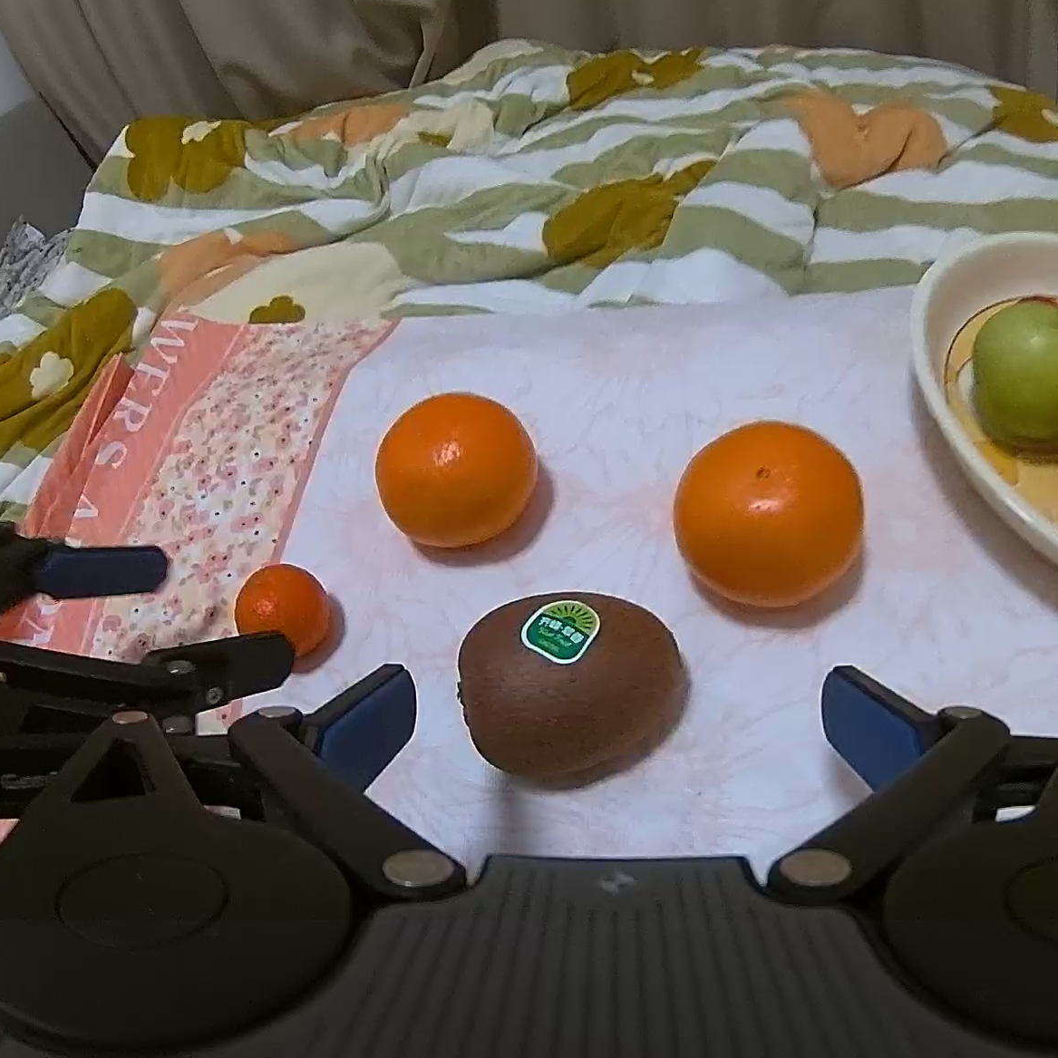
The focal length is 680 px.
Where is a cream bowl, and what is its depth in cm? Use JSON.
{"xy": [941, 407], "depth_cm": 21.0}
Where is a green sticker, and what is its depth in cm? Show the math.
Position in the image: (563, 634)
Endpoints: (533, 614), (590, 644)
Span in the image = sqrt((590 - 533)^2 + (644 - 614)^2) = 64 px
True span: about 1.8 cm
Distance from the camera = focal length * true span / span in the image = 680 * 1.8 / 64 = 19.1 cm
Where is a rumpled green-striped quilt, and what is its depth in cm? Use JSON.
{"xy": [514, 180], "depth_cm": 72.8}
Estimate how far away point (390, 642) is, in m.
0.230
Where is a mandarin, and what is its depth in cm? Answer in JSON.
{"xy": [280, 609], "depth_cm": 21.4}
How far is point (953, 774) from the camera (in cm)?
7.3
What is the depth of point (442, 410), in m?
0.232
